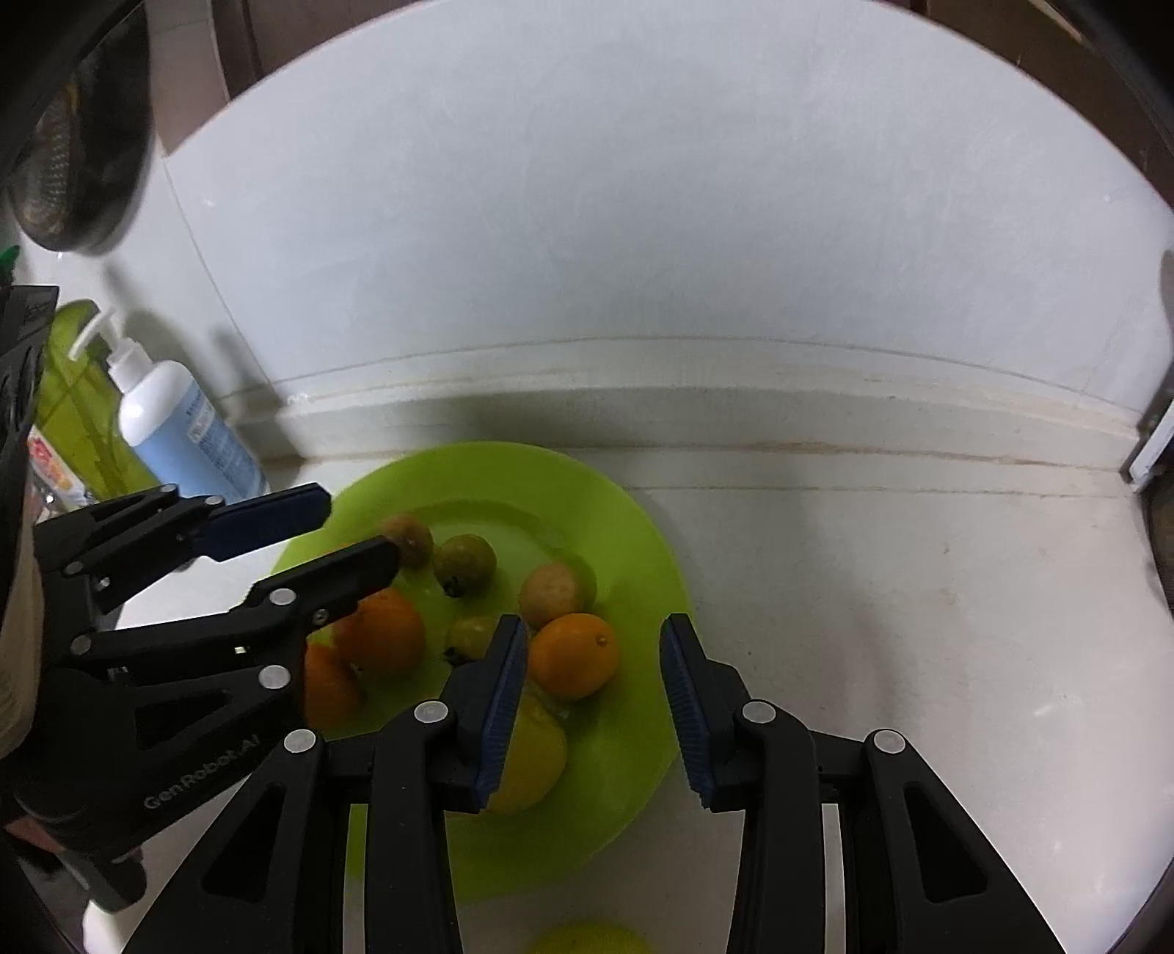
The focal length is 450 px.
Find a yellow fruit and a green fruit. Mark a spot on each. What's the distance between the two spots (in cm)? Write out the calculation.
Yellow fruit: pixel (530, 764), depth: about 12.2 cm
Green fruit: pixel (464, 562), depth: about 18.7 cm
Offset in the image plane: about 6.6 cm
Depth offset = 18.7 - 12.2 = 6.5 cm
Straight-line distance = sqrt(offset in the image plane^2 + depth offset^2) = sqrt(6.6^2 + 6.5^2) = 9.3 cm
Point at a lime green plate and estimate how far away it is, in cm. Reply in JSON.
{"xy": [632, 514], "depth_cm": 20.3}
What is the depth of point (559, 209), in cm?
16.4
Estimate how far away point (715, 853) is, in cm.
13.0
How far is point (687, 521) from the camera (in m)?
0.224
